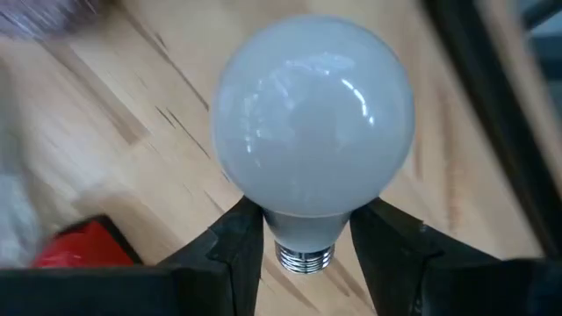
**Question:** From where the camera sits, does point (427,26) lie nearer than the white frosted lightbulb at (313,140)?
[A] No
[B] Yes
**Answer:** [A] No

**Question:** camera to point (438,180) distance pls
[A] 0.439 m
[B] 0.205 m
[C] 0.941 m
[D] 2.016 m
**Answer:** [B] 0.205 m

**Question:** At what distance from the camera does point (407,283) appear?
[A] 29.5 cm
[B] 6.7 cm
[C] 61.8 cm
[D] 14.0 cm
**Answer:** [B] 6.7 cm

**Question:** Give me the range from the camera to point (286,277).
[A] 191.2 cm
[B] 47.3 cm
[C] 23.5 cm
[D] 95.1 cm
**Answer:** [C] 23.5 cm

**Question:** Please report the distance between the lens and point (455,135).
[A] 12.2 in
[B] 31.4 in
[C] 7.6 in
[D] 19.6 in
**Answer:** [C] 7.6 in

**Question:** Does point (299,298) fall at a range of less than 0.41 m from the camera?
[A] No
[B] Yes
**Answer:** [B] Yes

